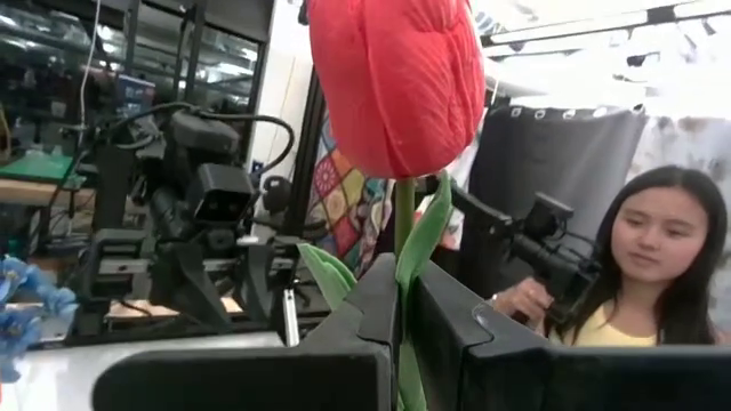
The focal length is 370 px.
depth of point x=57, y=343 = 25.9 in
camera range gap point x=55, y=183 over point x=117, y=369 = 66.3 in
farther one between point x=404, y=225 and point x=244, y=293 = point x=244, y=293
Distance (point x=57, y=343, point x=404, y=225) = 32.8 in
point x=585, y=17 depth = 90.1 in
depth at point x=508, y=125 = 104.7 in
